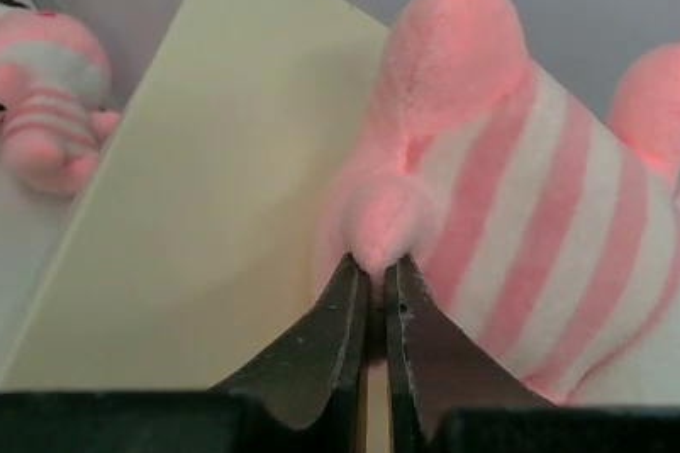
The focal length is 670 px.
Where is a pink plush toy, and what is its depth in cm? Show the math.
Pixel: (48, 65)
Endpoints: (3, 103), (109, 82)
Apparent size = √((109 - 3)² + (103 - 82)²) = 108 px
True size ≈ 9.6 cm
Depth = focal length · true size / apparent size = 670 · 9.6 / 108 = 59.6 cm
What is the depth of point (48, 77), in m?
0.575
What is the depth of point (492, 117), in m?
0.165
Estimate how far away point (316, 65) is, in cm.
22.4
